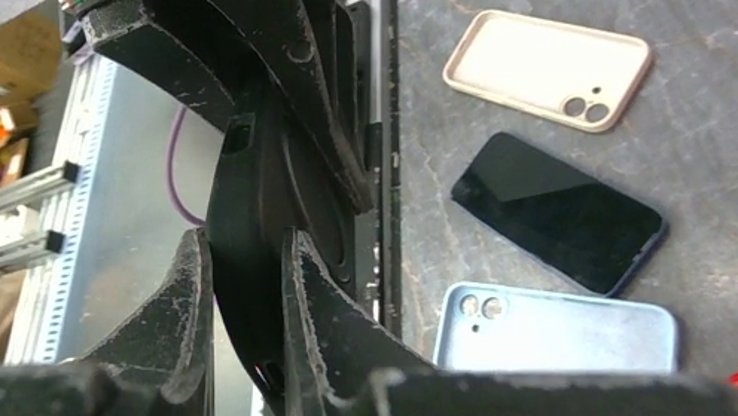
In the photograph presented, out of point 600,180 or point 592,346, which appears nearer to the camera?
point 592,346

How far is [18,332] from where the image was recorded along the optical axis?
0.831 m

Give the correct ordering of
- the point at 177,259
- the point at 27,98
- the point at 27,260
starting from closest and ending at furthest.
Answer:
1. the point at 177,259
2. the point at 27,260
3. the point at 27,98

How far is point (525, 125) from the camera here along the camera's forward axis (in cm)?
52.9

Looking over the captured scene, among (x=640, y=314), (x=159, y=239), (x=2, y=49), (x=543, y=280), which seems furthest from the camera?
(x=2, y=49)

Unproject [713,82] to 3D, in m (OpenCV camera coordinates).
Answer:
(0.227, -0.085, 0.465)

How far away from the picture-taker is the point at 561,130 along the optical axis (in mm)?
512

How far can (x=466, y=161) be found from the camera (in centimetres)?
54.7

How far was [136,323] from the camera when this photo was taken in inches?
3.48

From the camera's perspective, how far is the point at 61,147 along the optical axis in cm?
94.5

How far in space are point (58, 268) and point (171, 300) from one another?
0.833 m

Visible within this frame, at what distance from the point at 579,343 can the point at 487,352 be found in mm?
63

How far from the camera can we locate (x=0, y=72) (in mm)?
2677

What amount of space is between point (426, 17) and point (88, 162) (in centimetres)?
54.3

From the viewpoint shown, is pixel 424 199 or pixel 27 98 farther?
pixel 27 98

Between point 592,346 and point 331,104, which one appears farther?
point 592,346

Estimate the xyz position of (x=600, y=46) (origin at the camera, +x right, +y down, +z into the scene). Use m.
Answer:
(0.173, -0.124, 0.513)

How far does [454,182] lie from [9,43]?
2860mm

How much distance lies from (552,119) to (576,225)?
0.294ft

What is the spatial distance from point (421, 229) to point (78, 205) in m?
0.545

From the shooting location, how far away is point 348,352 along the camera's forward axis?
0.266 ft

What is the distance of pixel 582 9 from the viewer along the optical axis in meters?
0.536

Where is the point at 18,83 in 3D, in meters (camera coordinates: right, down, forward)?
(-1.643, -0.582, 2.766)
